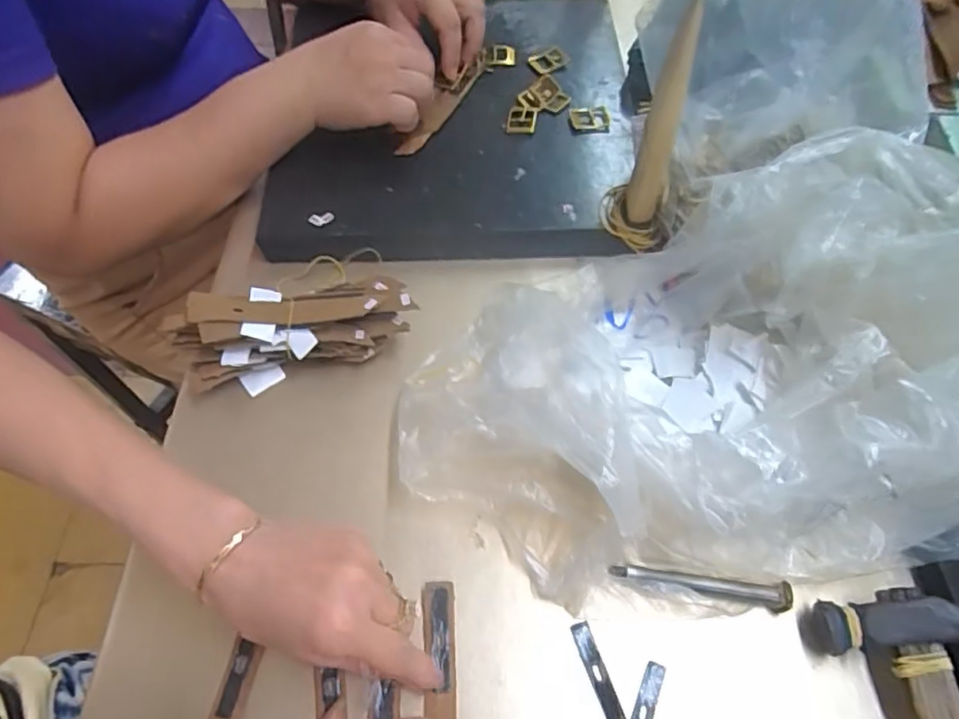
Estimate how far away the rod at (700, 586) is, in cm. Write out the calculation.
Endpoints: (610, 575), (793, 596)
True size: about 10.3 cm
Apparent size = sqrt((793 - 610)^2 + (596 - 575)^2) = 184 px
Focal length: about 600 px
Depth = focal length * true size / apparent size = 600 * 10.3 / 184 = 33.6 cm
